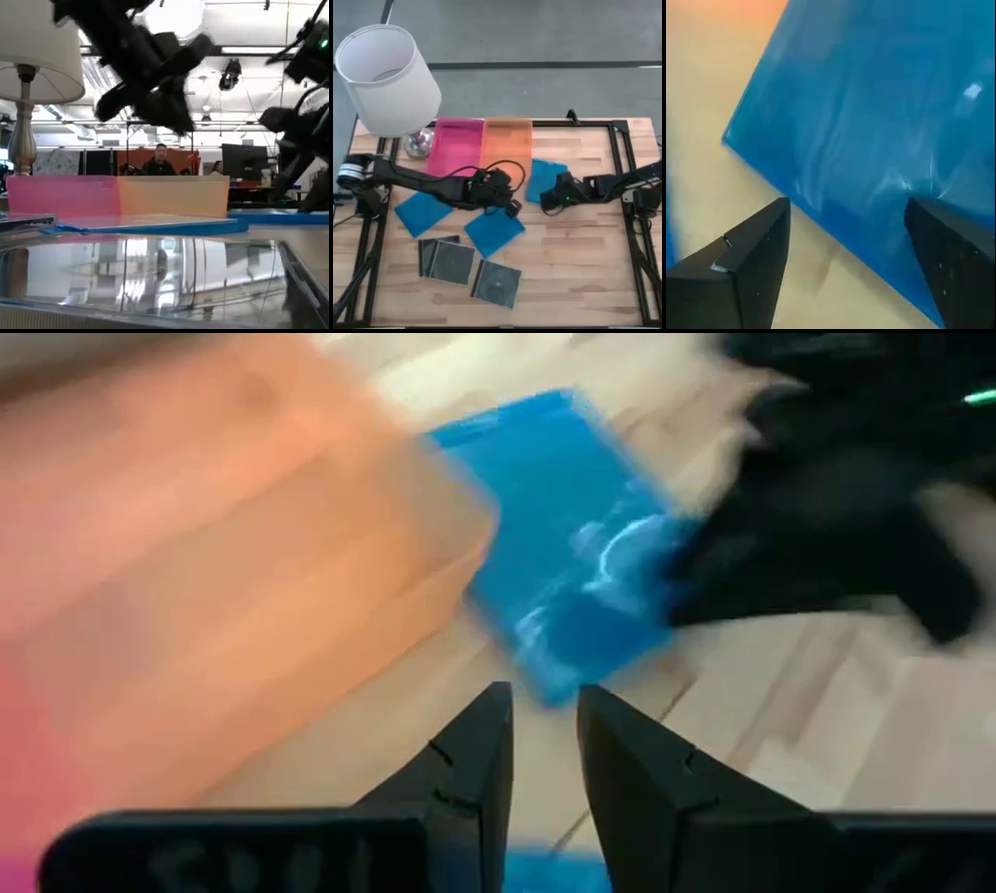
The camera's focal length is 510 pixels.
Query: Work out how far left or right the orange tray located at (233, 566) is from the claw. In mm, please. Positive means right.
Result: -152
Query: Is the orange tray located at (233, 566) beyond where the jaws end up after a 92 millimeters advance along their pointing direction?
Result: Yes.
